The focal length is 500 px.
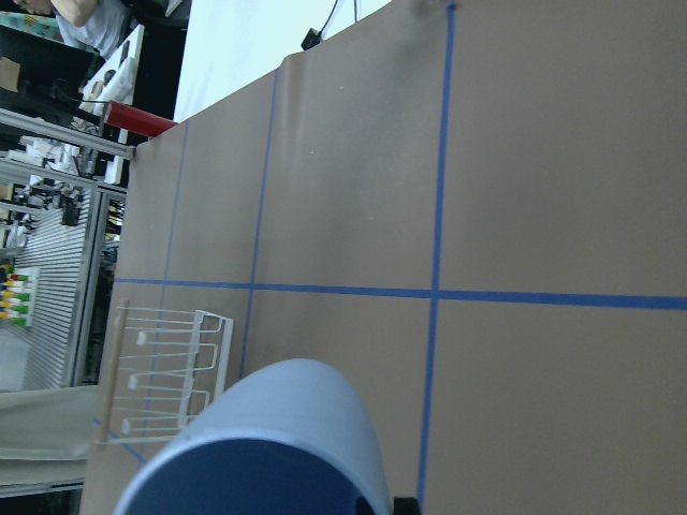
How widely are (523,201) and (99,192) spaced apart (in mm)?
1889

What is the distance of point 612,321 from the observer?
40.3 cm

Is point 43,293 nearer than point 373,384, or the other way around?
point 373,384

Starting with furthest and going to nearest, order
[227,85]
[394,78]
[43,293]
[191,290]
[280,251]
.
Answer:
[43,293] > [227,85] > [191,290] > [280,251] > [394,78]

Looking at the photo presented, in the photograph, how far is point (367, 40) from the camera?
2.331ft

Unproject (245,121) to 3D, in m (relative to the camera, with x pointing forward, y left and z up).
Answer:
(0.970, 0.193, 0.263)

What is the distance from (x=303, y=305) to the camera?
2.387 ft

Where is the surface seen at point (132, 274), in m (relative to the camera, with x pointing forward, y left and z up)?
(1.346, 0.574, -0.050)

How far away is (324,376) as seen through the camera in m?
0.178

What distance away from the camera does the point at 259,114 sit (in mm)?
927

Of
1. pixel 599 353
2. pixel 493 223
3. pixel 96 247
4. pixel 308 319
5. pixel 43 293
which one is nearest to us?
pixel 599 353

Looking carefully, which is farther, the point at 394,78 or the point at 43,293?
the point at 43,293

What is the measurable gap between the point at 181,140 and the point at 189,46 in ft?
1.659

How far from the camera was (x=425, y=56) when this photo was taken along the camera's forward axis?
61.6 centimetres

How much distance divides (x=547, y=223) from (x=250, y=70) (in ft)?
3.098

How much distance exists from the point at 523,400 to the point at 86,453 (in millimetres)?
1873

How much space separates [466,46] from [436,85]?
0.053m

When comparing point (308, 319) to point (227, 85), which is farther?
point (227, 85)

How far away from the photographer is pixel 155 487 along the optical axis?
0.462 ft

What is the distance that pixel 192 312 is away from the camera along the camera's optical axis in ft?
3.308

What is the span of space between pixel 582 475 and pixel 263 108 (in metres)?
0.768

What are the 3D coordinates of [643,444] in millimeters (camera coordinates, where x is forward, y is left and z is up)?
(372, -226, -143)

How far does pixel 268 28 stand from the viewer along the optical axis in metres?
1.160
